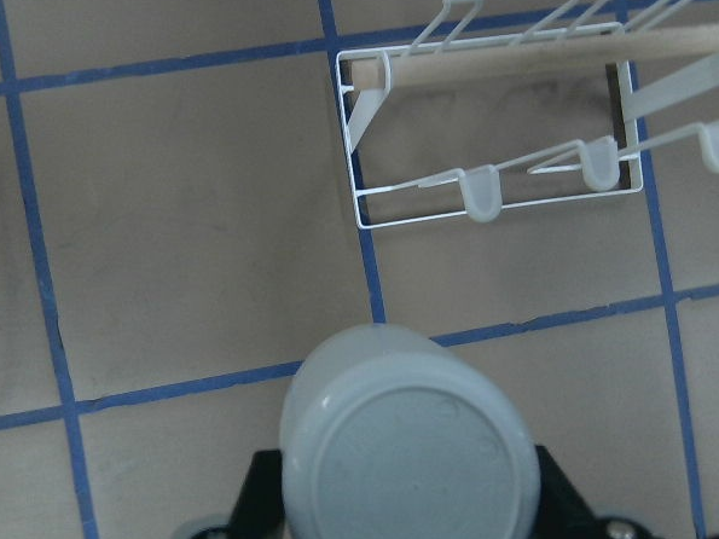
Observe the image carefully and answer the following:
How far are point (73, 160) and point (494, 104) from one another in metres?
0.32

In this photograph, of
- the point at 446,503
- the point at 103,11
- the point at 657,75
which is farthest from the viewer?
the point at 657,75

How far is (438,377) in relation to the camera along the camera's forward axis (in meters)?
0.13

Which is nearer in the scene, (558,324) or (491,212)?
(491,212)

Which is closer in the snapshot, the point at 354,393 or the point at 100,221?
the point at 354,393

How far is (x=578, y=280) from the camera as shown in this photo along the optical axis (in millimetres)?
453

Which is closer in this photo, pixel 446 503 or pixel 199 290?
pixel 446 503

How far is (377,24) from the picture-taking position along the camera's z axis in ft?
1.42

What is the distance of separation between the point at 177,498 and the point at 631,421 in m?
0.36

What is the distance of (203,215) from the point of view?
42.2 cm

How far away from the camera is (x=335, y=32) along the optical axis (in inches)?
16.90

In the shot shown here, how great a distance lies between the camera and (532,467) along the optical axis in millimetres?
134

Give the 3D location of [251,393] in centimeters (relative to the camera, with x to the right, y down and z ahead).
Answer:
(-8.2, 9.4, 42.7)

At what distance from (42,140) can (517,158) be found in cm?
35.8

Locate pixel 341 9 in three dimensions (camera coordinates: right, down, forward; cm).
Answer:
(-1.4, -19.9, 42.9)

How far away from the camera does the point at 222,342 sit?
42.5cm

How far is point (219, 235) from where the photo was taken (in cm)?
42.3

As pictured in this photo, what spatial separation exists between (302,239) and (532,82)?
0.22 meters

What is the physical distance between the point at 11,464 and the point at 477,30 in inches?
18.93

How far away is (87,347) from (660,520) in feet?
1.56

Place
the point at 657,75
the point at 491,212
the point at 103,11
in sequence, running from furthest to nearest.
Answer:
the point at 657,75 > the point at 103,11 > the point at 491,212

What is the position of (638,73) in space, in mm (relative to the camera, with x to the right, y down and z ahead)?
(223, -157, 449)

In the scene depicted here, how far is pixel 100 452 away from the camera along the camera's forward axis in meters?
0.42
